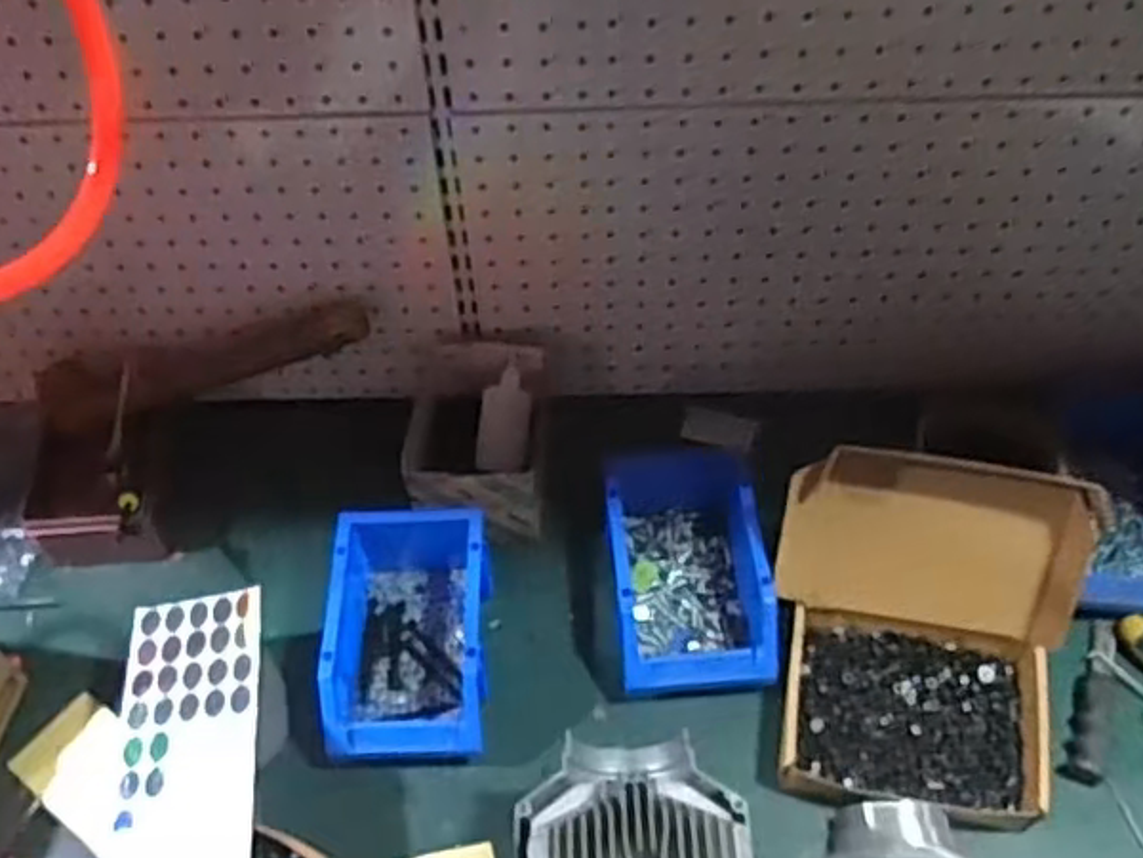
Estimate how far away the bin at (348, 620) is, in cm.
83.1
